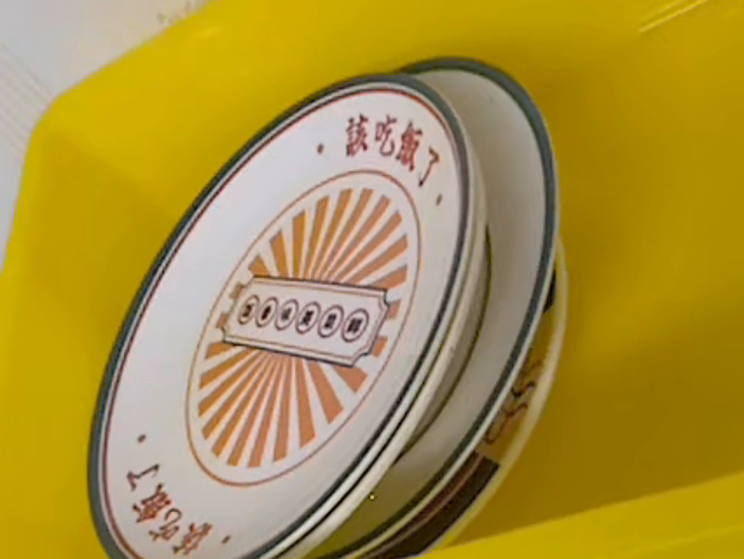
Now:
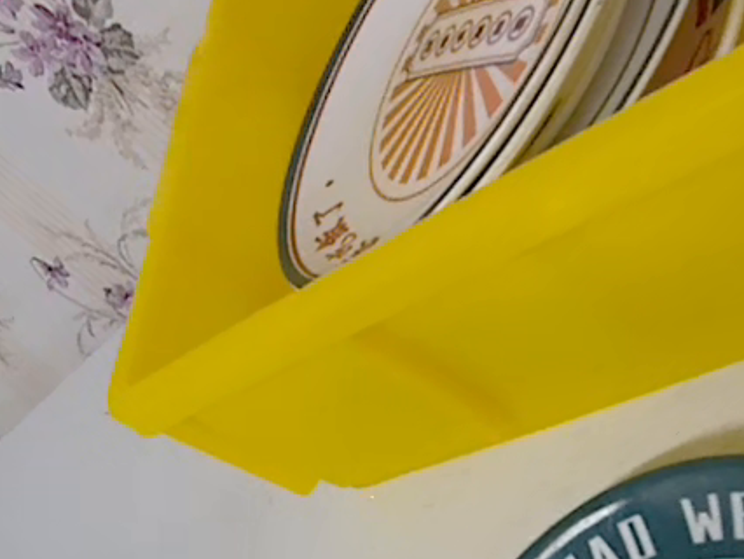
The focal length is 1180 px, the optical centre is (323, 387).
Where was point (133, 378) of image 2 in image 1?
out of view
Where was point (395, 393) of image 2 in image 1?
out of view
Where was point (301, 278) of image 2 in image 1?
out of view
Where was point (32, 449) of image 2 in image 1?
out of view
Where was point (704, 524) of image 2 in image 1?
out of view
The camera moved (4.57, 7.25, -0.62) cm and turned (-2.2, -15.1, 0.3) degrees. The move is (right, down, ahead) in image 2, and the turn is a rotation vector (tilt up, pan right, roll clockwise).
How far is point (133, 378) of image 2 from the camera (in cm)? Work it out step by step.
In image 1: out of view, so can't triangulate
Depth ≈ 39.3 cm
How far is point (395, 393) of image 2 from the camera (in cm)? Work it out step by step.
In image 1: out of view, so can't triangulate
Depth ≈ 35.7 cm
